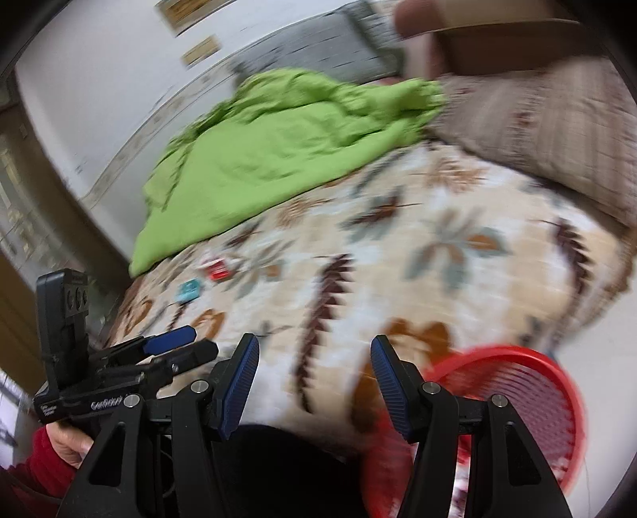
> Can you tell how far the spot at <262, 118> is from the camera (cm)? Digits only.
72.1
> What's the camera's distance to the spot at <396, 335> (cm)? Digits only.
25.1
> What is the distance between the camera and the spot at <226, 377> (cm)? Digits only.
8.5
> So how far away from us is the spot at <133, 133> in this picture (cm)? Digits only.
80.1
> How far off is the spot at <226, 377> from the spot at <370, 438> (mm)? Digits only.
197
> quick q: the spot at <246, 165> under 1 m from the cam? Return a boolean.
true
